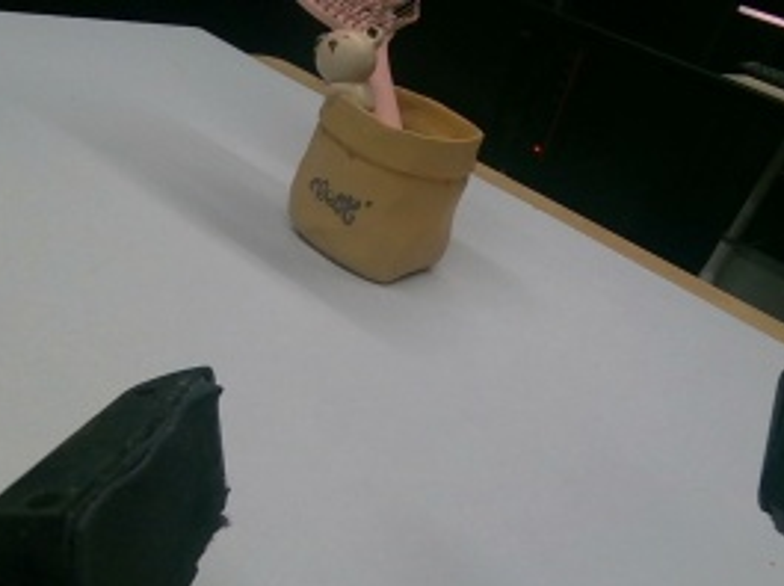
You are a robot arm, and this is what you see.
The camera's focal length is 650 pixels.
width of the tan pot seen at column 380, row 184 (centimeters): 7.8
